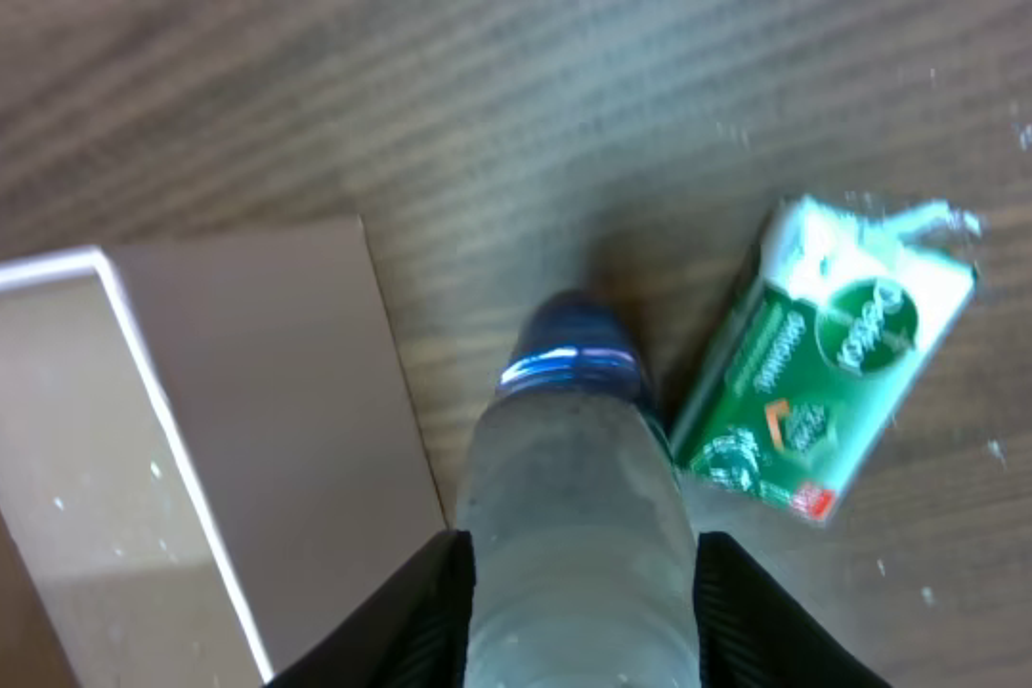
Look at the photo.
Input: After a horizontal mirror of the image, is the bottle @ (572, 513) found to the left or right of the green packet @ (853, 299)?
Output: Right
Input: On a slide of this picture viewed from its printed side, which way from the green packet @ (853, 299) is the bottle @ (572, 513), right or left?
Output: Left
